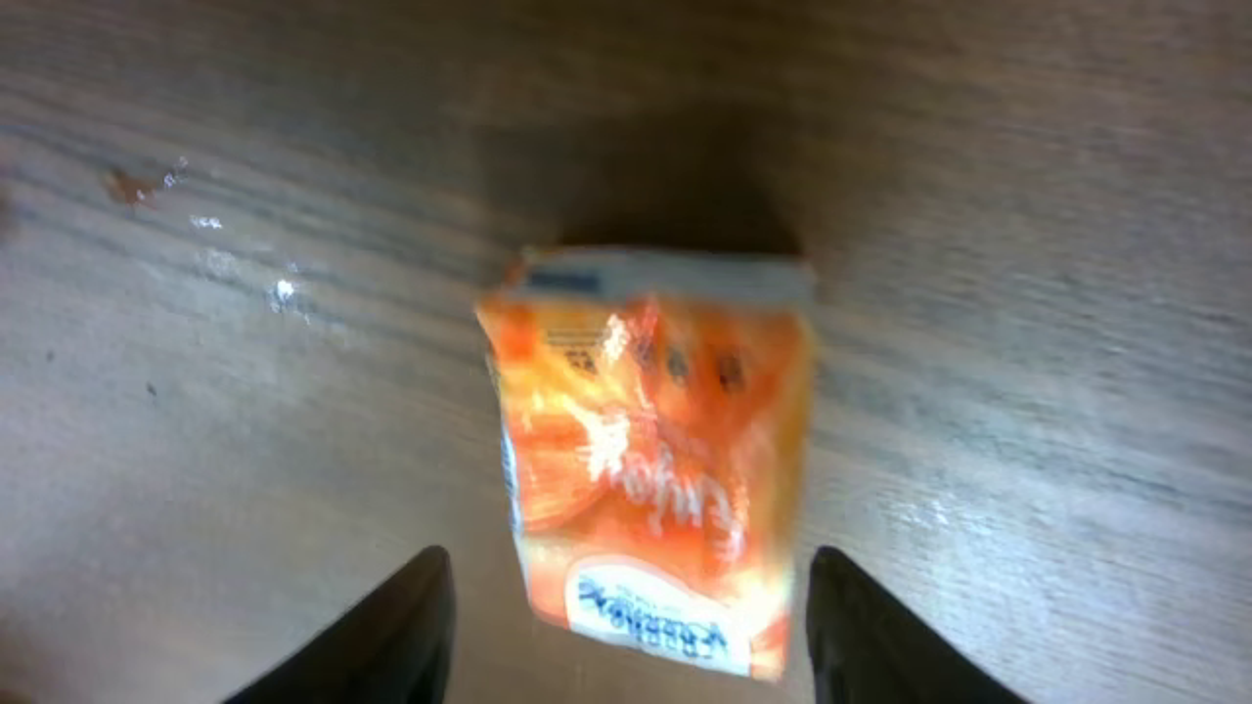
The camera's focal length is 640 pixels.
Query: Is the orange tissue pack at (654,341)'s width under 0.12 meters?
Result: yes
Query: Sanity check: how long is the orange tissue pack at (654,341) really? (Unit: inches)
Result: At full length, the orange tissue pack at (654,341) measures close to 2.7 inches.
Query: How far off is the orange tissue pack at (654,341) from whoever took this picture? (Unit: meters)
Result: Measured from the camera, the orange tissue pack at (654,341) is 0.085 meters away.
